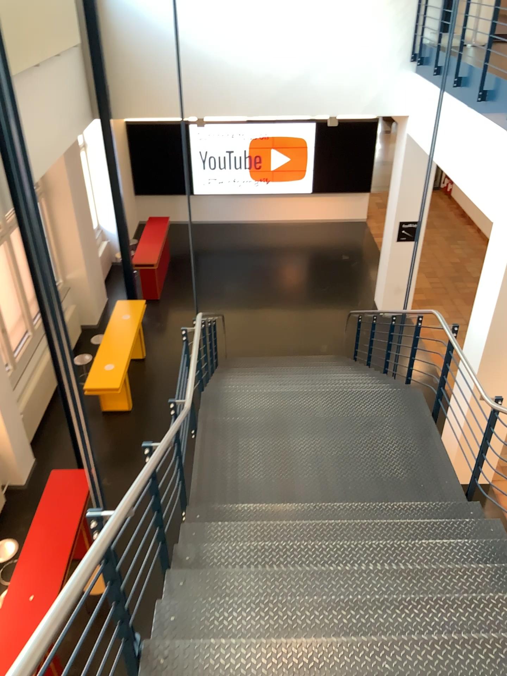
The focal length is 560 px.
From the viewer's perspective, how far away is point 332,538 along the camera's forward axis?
3602 millimetres

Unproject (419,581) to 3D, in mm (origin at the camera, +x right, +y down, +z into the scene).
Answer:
(897, 1341, 3023)

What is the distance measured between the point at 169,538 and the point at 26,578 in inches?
77.5

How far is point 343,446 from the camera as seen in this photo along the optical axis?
4.93m

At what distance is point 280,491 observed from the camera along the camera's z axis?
4.33 m

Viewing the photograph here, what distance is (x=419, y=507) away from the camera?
4.10m

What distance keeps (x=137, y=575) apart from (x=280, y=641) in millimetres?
695

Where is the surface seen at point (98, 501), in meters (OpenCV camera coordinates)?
(-0.56, 0.62, 2.06)

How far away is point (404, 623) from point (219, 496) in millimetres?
1902

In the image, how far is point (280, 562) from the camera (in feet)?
10.8

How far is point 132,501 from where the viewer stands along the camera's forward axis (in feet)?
6.39

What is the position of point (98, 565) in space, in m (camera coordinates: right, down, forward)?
(-0.52, 0.78, 1.88)

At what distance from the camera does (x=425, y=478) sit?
4.50 m

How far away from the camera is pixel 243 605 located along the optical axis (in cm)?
281

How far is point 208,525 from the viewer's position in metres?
3.80
